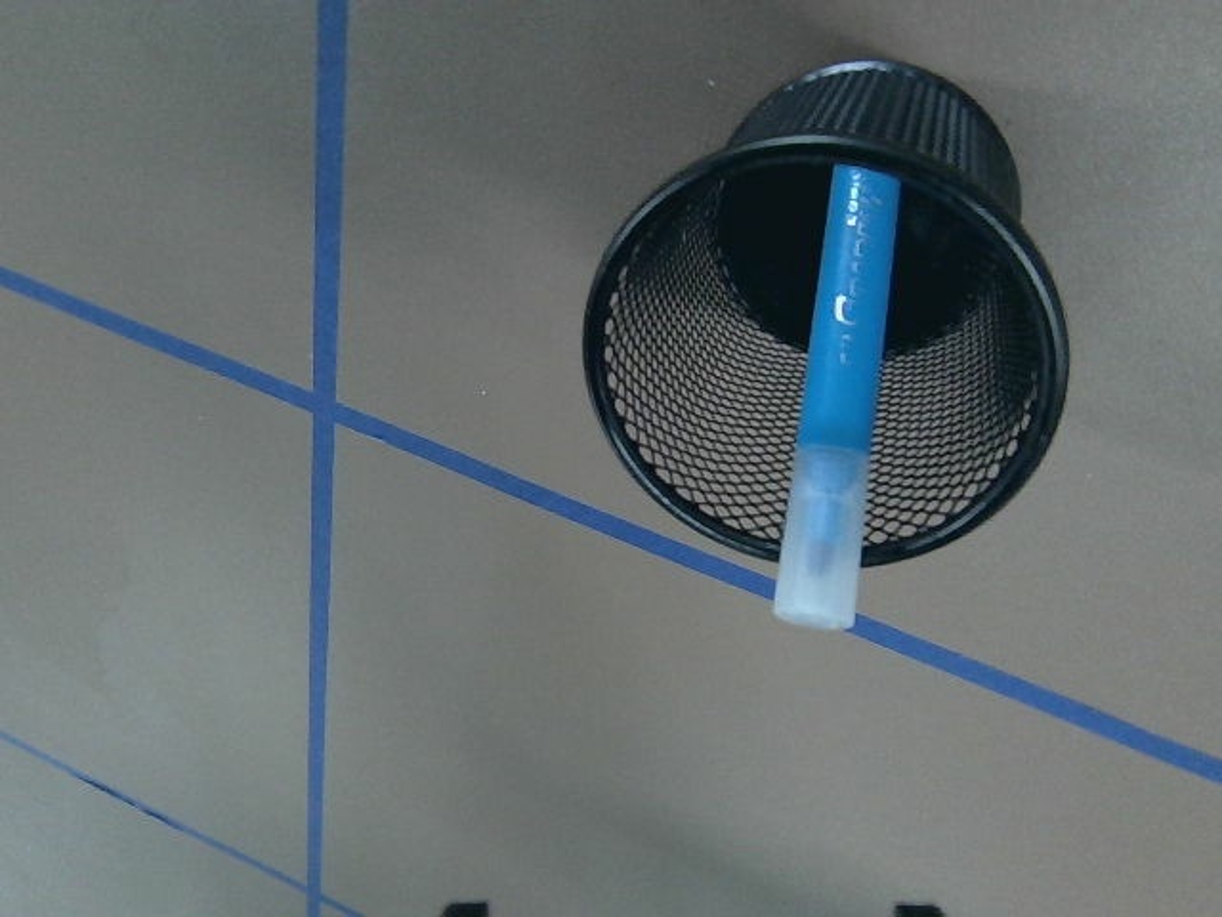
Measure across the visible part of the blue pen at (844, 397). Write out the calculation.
Actual size ≈ 1.5 cm
Edge pixels: (806, 393), (876, 401)
Apparent size = √((876 - 806)² + (401 - 393)²) = 70 px
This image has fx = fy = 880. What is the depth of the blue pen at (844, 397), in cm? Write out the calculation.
Depth = focal length × actual size / apparent size = 880 × 1.5 / 70 = 18.9 cm
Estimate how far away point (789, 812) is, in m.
0.387
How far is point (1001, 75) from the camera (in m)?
0.216
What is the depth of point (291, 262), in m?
0.319
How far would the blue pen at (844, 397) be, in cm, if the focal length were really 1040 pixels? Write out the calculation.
Depth = focal length × actual size / apparent size = 1040 × 1.5 / 70 = 22.3 cm
